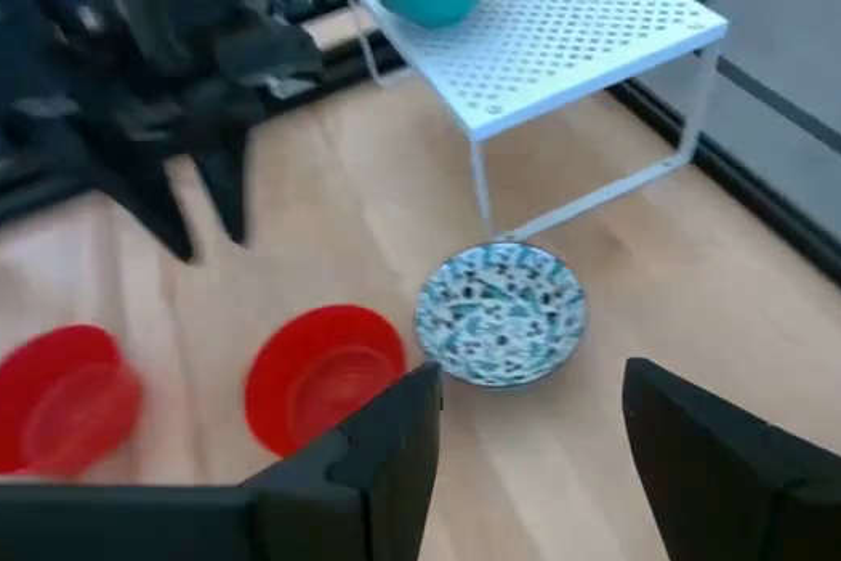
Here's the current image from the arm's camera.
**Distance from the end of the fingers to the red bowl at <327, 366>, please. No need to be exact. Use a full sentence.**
Distance from the claw tips to the red bowl at <327, 366> is estimated at 330 mm.

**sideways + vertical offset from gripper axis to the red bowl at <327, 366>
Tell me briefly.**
It's 131 mm left and 143 mm down.

